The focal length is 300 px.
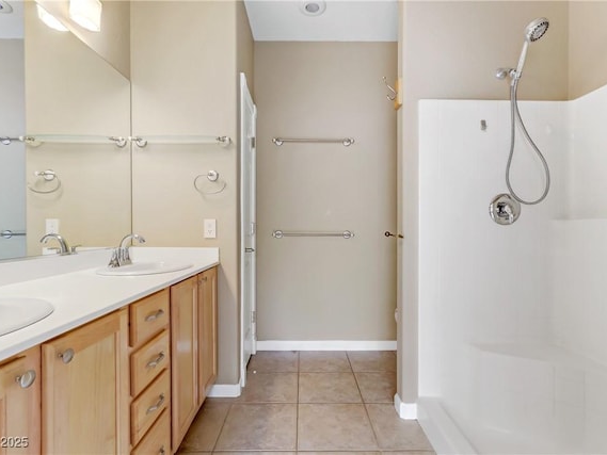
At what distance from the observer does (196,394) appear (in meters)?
1.56

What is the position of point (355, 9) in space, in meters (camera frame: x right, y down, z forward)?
(0.38, -1.58, 2.18)

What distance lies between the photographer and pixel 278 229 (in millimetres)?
2563

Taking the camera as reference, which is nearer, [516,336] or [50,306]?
[50,306]

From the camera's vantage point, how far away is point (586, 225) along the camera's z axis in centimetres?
149

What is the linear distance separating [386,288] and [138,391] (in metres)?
1.97

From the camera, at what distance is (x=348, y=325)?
2.57 m

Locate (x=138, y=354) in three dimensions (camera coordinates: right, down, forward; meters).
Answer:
(-0.57, 0.44, 1.06)

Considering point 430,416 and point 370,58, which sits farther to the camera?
point 370,58

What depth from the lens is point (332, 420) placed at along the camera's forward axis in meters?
1.67

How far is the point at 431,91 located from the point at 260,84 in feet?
4.77

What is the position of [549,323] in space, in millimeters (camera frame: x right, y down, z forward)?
(1352, 526, 1630)

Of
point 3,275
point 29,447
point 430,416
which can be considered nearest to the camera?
point 29,447

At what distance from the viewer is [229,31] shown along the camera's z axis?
1883mm

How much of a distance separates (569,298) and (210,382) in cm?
202

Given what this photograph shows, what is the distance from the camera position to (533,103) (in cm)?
164

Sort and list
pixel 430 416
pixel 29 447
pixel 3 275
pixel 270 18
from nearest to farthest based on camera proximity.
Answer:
pixel 29 447 → pixel 3 275 → pixel 430 416 → pixel 270 18

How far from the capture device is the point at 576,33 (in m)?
1.66

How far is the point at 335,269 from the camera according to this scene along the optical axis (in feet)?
8.42

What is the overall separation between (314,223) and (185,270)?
1.26 meters

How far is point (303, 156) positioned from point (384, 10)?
1202mm

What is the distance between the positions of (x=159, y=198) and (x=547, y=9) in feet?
8.34

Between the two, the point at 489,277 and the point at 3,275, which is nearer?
the point at 3,275
